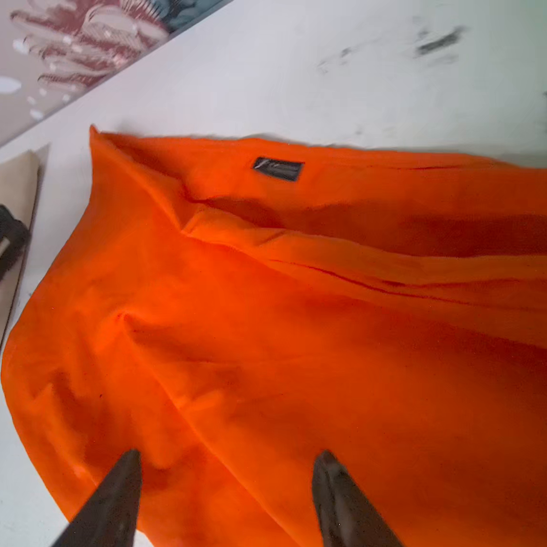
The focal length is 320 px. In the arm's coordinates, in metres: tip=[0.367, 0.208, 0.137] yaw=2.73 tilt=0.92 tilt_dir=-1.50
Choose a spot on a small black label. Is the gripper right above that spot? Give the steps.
Small black label: at (274, 168)
Where the gripper would land: (321, 431)
Gap right in the picture ≈ -0.020 m
Gap up in the picture ≈ 0.173 m
Picture right, in the arm's axes = (cos(yaw), sin(yaw)) = (cos(2.73), sin(2.73)) = (-0.916, 0.400)
Picture up, in the arm's axes = (-sin(yaw), cos(yaw)) = (-0.400, -0.916)
Move = gap right × picture right + gap up × picture up = -0.020 × (-0.916, 0.400) + 0.173 × (-0.400, -0.916) = (-0.051, -0.166) m
Goal = tip + move = (0.367, 0.208) + (-0.051, -0.166) = (0.316, 0.042) m
Distance to move = √((-0.051)² + (-0.166)²) = 0.174 m
Lined up (within 0.02 m)? 0.174 ≥ 0.02, so no
